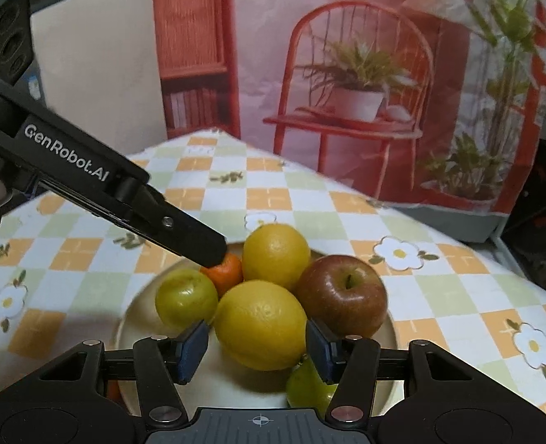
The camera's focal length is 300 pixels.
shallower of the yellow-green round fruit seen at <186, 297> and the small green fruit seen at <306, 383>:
The small green fruit
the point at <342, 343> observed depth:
0.100 metres
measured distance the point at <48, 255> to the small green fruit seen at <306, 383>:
0.314 metres
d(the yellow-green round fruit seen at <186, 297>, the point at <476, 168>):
1.017 metres
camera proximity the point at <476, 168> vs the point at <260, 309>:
The point at <260, 309>
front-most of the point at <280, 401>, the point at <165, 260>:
The point at <280, 401>
